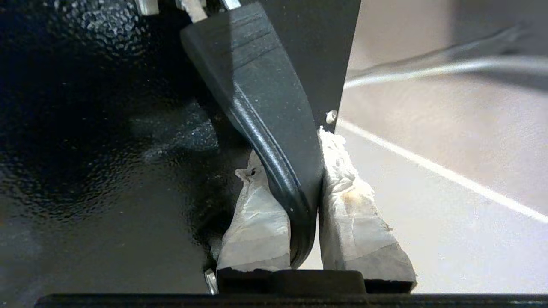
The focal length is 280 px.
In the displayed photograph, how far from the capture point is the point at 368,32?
0.969 feet

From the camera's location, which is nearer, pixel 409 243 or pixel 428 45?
pixel 428 45

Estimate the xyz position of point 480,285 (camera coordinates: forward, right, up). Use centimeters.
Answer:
(35.0, 26.0, -16.4)

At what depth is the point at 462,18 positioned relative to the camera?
0.699 ft

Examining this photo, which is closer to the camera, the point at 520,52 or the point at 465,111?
the point at 520,52

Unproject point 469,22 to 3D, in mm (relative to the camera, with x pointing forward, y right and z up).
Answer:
(211, 149, 103)

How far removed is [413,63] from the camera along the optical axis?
286 millimetres

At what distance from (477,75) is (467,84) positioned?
1.7 centimetres

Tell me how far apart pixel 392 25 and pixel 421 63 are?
50 mm

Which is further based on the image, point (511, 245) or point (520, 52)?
point (511, 245)

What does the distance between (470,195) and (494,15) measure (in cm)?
29.1

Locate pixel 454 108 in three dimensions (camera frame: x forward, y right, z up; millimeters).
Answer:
(304, 197, 52)

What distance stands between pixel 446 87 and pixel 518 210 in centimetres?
22.2

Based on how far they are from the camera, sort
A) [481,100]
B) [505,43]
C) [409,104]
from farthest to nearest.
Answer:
[409,104] > [481,100] > [505,43]

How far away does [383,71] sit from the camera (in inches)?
12.93

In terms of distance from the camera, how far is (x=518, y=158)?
0.996 ft

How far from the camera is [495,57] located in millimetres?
224

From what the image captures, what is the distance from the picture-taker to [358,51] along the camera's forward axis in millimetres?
333

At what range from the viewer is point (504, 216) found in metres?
0.373

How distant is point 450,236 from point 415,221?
48 millimetres

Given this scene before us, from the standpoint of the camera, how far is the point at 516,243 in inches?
14.00

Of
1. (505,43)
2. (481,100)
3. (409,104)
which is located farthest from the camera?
(409,104)

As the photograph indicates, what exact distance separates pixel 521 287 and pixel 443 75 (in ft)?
0.909
